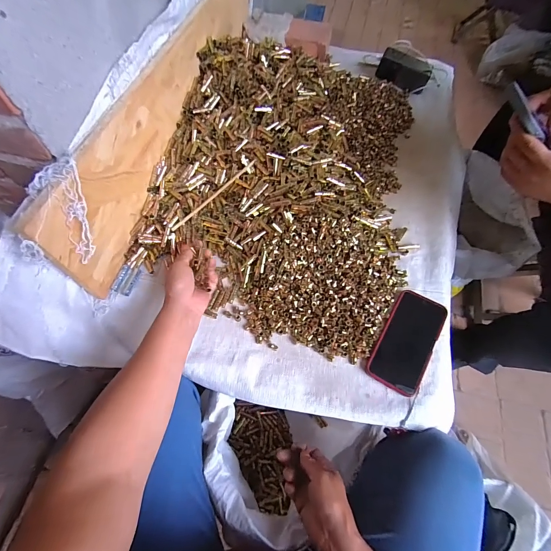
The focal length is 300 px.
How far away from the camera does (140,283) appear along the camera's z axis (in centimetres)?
52.0

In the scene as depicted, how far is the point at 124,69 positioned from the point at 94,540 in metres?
0.565

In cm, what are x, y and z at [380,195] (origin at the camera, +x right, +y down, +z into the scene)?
(21.7, -16.5, 62.2)

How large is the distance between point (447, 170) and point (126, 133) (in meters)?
0.625

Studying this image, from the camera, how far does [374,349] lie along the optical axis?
476mm

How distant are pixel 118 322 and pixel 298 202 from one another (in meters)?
0.370

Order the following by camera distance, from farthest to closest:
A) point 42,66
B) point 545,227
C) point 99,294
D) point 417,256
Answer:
point 545,227, point 417,256, point 99,294, point 42,66

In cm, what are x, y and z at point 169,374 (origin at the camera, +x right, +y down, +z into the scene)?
(-13.2, 12.3, 37.2)

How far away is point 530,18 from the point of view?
127.3cm

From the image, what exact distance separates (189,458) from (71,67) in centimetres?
53.8

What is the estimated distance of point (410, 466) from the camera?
38.7 cm

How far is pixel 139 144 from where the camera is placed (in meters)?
0.497

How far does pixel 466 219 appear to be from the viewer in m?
0.781

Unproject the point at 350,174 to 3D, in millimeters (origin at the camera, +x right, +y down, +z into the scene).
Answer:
(154, -208, 615)

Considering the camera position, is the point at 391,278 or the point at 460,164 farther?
the point at 460,164

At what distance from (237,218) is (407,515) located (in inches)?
20.17

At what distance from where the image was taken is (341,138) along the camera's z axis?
0.644m

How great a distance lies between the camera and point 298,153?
0.593 metres

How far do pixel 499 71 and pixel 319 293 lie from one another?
1669mm

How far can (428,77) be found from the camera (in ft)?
2.341

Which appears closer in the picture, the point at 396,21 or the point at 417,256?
the point at 417,256

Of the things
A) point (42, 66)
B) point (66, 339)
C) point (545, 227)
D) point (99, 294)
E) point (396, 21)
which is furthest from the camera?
point (396, 21)
